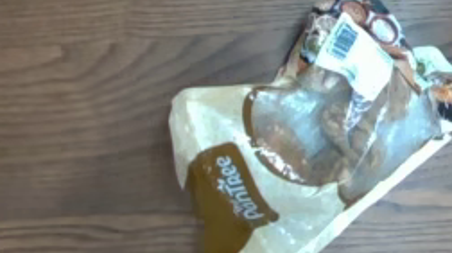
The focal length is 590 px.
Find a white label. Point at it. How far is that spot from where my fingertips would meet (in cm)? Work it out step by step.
Where the fingertips would meet: at (287, 250), depth ≈ 9.5 cm
White label: at (352, 56), depth ≈ 37.7 cm
Forward = object depth − fingertip depth = 37.7 − 9.5 = 28.2 cm
Right of the fingertips ≈ 3.9 cm
Down from the fingertips ≈ -2.6 cm
Distance = √(forward² + right² + down²) = √(28.2² + 3.9² + (-2.6)²) = 28.6 cm
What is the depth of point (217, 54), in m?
0.428
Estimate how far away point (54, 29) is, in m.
0.430
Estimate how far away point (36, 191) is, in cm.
41.3
